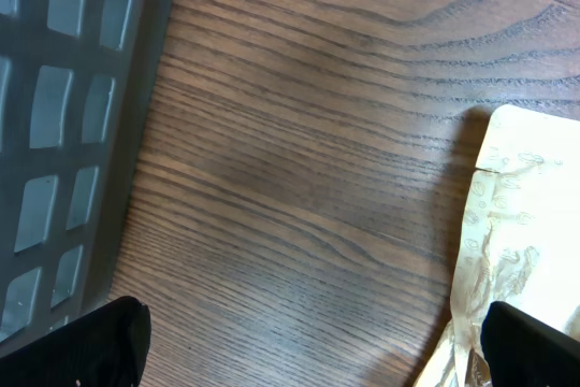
how much left or right till im lined up with the tan snack bag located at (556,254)
From here, 0.088 m to the right.
Work out how far the tan snack bag is from the camera's viewpoint.
Roughly 0.122 m from the viewpoint.
